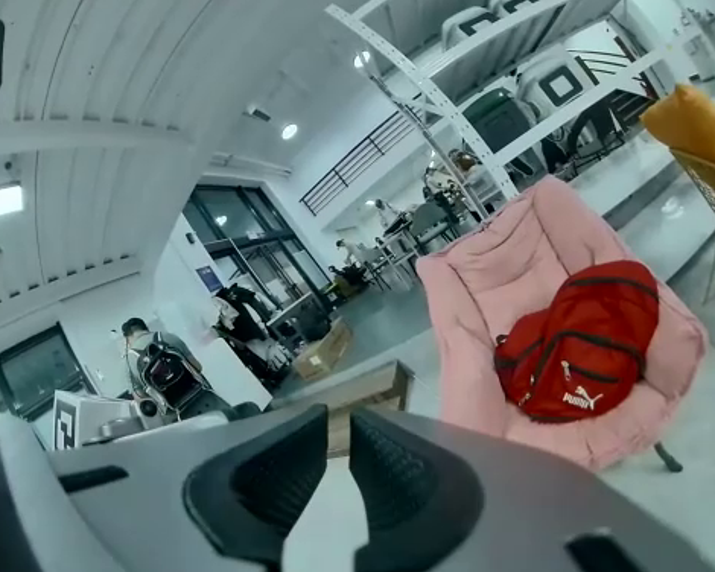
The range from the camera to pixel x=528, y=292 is 0.71 m.
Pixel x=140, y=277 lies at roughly 2.19 m from the camera.
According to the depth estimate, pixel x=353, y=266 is 5.52 m from the camera.
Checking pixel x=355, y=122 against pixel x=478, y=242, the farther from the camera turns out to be pixel x=355, y=122.
